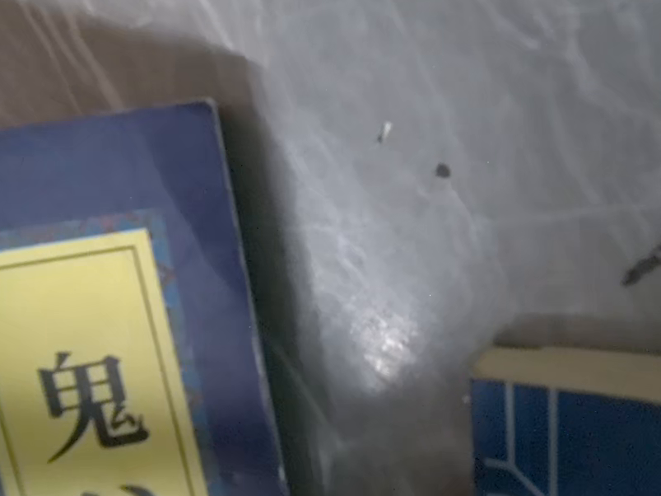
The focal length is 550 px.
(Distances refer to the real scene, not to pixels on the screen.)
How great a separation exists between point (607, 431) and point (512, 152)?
0.04m

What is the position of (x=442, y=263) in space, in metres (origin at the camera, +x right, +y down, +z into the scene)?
(0.017, 0.002, 0.083)

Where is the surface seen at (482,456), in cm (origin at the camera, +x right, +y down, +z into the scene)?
(2.2, 2.8, 7.7)

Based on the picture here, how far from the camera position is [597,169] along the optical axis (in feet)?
0.23

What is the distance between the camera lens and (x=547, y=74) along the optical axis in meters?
0.07

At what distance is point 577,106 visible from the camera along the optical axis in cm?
7.0

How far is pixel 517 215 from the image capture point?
0.251 feet

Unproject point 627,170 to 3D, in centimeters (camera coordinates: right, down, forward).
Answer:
(3.9, -0.9, 6.9)

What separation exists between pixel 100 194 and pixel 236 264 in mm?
21

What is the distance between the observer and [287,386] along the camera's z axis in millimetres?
100

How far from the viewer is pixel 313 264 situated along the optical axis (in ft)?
0.30

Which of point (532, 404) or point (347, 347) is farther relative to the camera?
point (347, 347)

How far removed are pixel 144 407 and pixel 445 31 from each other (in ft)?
0.23

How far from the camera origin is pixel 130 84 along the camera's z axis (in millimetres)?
97

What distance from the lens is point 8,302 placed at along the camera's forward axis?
0.09m

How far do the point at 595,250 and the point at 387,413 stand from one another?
42 mm

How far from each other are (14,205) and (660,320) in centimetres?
9.1

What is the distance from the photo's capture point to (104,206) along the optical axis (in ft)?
0.27
